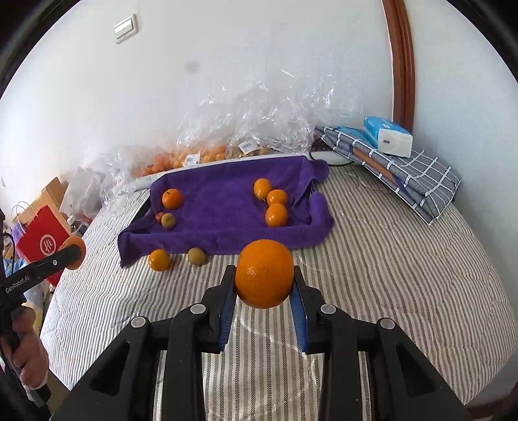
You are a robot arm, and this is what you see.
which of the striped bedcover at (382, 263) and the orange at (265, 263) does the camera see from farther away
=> The striped bedcover
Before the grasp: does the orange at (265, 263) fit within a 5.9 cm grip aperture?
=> Yes
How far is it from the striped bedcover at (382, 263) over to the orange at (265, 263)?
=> 0.20 m
